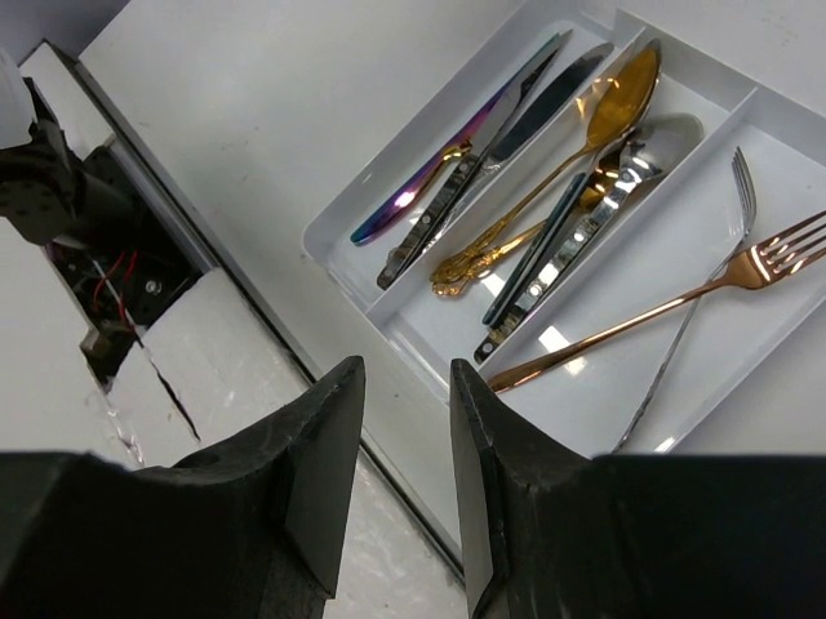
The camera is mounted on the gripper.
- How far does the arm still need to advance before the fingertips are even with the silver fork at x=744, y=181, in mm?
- It's 177 millimeters.
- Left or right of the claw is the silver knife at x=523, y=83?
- Right, that's it.
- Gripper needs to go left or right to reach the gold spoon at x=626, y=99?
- Right, that's it.
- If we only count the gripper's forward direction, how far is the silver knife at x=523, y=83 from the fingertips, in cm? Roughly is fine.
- About 28 centimeters.
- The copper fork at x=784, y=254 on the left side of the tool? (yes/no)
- No
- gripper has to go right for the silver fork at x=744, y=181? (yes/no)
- Yes
